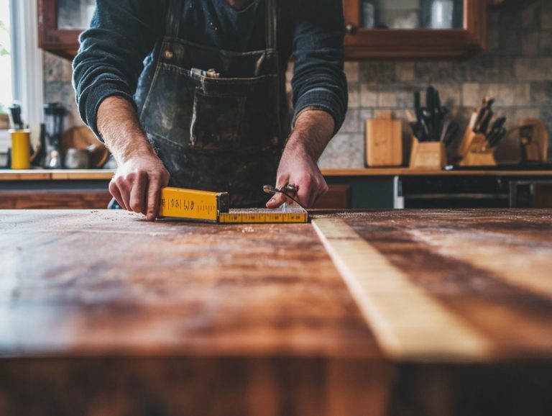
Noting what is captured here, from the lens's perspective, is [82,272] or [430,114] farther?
[430,114]

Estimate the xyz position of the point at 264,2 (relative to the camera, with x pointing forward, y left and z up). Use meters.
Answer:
(1.49, 0.03, 0.62)

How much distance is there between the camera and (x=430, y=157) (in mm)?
2674

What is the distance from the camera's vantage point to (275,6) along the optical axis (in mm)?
1498

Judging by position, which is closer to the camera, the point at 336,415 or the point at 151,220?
the point at 336,415

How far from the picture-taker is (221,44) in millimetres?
1489

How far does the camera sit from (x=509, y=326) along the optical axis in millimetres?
279

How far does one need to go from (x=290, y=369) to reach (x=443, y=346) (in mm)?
77

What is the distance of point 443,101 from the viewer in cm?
298

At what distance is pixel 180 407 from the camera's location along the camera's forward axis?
243 mm

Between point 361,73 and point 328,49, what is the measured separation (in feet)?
5.01

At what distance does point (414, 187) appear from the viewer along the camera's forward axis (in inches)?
90.9

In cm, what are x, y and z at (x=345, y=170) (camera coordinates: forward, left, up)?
(232, -33, 17)

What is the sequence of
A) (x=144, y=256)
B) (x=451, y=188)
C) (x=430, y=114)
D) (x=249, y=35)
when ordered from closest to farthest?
(x=144, y=256)
(x=249, y=35)
(x=451, y=188)
(x=430, y=114)

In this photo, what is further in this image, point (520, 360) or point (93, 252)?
point (93, 252)

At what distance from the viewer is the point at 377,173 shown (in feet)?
7.68

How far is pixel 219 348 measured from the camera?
25 centimetres

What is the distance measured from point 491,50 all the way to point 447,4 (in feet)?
1.72

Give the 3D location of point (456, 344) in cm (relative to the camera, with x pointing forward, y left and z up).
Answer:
(25, -9, -7)

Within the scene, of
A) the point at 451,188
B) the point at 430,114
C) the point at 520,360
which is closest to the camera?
the point at 520,360

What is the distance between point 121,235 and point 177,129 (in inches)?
32.6

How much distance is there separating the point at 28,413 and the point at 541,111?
3350 millimetres

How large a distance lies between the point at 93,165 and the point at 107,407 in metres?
2.74
